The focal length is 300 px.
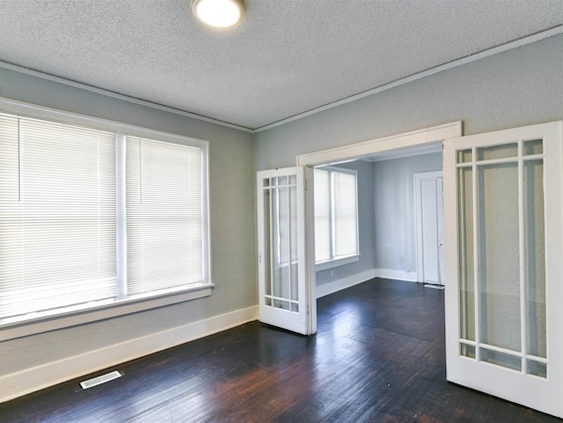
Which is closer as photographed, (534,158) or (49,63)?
(534,158)

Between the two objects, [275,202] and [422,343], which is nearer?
[422,343]

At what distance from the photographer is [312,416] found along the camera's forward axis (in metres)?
2.13

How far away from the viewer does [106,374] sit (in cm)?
279

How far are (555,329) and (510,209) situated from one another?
854mm

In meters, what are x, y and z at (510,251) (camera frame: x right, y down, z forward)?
(1.73, 0.30, 2.26)

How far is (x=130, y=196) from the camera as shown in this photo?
10.4 ft

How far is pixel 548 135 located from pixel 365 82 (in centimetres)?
150

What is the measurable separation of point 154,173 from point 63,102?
3.31 feet

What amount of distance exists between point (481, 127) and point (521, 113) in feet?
0.86

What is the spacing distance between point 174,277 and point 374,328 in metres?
2.54

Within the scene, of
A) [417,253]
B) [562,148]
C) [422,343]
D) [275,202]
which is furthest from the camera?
[417,253]

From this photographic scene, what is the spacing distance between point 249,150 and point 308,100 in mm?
1332

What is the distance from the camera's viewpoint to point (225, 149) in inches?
159

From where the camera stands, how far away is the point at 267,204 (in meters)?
4.13

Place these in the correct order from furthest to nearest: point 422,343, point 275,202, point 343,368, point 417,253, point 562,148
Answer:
point 417,253 → point 275,202 → point 422,343 → point 343,368 → point 562,148

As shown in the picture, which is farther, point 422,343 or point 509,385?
point 422,343

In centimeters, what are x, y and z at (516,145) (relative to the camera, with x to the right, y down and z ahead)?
(173, -49, 221)

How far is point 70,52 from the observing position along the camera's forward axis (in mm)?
2302

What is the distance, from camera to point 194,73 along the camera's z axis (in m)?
2.68

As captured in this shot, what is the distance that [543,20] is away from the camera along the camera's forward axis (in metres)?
1.99

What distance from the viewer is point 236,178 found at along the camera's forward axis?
13.7ft

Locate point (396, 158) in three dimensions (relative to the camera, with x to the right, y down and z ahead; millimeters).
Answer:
(2531, -1158, 6616)
